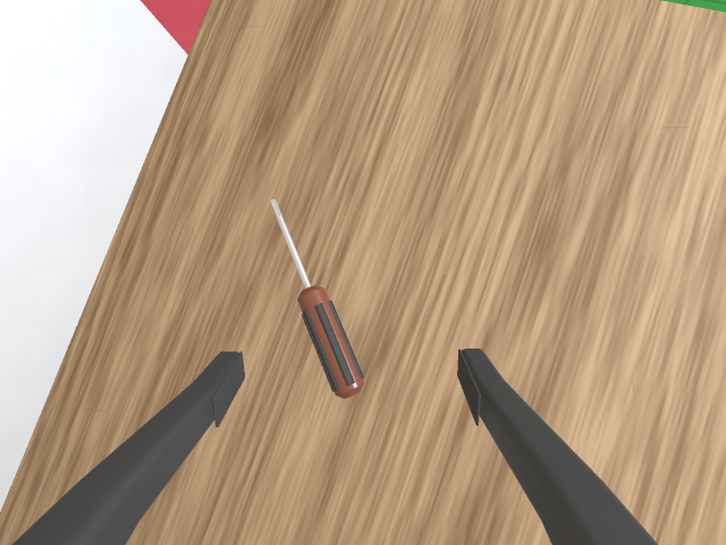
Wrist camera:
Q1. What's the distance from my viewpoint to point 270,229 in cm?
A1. Estimated at 21.6 cm.

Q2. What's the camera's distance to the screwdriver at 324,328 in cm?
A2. That's 18.8 cm.

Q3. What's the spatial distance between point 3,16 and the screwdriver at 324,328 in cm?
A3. Best guess: 34.1 cm.

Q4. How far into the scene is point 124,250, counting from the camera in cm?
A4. Close to 22.8 cm.

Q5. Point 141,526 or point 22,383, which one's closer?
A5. point 141,526

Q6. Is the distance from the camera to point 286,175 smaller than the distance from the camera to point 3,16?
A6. yes

